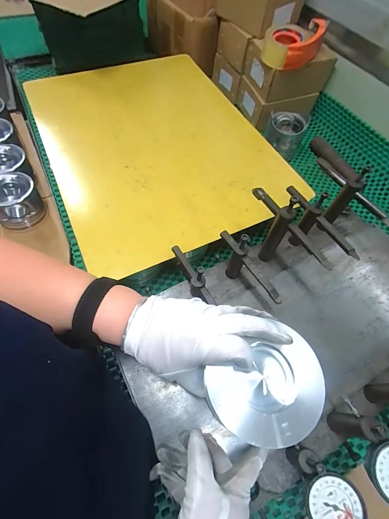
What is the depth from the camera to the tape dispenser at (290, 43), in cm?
67.0
